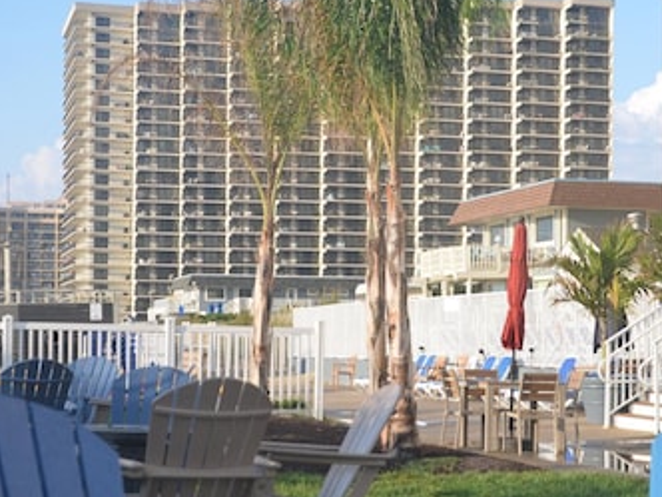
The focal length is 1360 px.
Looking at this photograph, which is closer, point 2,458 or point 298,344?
point 2,458

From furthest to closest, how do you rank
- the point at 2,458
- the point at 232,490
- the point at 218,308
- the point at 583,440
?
the point at 218,308 > the point at 583,440 > the point at 232,490 > the point at 2,458

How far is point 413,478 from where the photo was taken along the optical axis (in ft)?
39.1

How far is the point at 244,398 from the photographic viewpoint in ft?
21.5

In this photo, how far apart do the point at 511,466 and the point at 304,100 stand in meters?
6.10

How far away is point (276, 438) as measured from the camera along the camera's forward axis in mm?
14464

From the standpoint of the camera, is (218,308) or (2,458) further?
(218,308)

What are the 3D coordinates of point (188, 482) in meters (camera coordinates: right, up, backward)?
(-0.67, -1.09, -6.35)

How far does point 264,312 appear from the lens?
691 inches

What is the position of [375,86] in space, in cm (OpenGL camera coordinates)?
(47, 168, -1423)

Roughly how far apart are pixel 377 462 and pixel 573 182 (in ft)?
145

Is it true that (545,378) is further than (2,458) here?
Yes

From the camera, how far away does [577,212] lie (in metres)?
50.6

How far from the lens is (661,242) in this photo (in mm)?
17576

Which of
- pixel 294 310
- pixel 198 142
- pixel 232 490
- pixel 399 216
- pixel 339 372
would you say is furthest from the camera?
pixel 294 310

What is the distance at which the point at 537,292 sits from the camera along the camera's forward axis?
31.8 meters

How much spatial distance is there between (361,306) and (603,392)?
71.8 ft

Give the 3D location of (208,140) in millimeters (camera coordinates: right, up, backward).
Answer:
(-1822, 1599, -20458)

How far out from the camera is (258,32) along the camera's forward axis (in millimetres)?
15881

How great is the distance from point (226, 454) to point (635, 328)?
15.4 meters

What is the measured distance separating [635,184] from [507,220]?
625 cm

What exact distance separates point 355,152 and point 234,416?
32.9 feet

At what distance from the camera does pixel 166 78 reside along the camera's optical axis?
65.4ft
